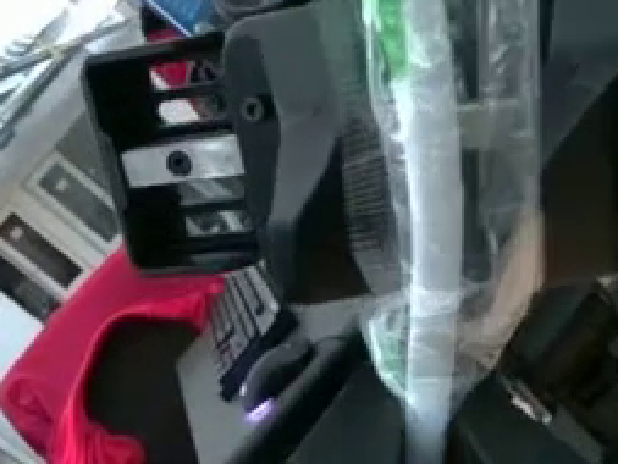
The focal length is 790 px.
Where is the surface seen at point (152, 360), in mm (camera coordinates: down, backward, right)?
(254, -1571, -306)

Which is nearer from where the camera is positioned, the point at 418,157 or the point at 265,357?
the point at 418,157

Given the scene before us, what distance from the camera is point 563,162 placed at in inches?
4.33

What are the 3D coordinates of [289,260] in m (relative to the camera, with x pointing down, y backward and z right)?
(0.004, -0.104, -0.002)

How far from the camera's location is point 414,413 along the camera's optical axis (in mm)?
88

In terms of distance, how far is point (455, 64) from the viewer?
8.2 centimetres

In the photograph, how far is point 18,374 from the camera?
1.552 m

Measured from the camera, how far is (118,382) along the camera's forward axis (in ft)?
5.086

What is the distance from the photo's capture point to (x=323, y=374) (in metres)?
0.974

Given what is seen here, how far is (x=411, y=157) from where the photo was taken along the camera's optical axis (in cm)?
8.4

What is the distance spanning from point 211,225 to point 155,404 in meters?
1.405

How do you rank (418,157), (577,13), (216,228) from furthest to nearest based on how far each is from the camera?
(216,228), (577,13), (418,157)

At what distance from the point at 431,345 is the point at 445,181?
0.062 feet

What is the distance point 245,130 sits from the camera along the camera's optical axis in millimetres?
170

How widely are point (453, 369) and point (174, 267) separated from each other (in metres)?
0.121

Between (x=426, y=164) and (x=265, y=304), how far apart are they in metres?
1.134

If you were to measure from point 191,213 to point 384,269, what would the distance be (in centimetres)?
11.9

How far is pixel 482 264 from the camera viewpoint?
9.0 centimetres

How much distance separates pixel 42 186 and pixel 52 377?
2.990 meters

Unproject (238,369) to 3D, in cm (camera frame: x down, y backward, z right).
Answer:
(19.3, -110.6, -9.7)

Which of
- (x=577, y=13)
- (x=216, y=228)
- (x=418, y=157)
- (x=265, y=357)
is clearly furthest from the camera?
(x=265, y=357)

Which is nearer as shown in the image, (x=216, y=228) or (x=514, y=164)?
(x=514, y=164)

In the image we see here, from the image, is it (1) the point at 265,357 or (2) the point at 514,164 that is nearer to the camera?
(2) the point at 514,164
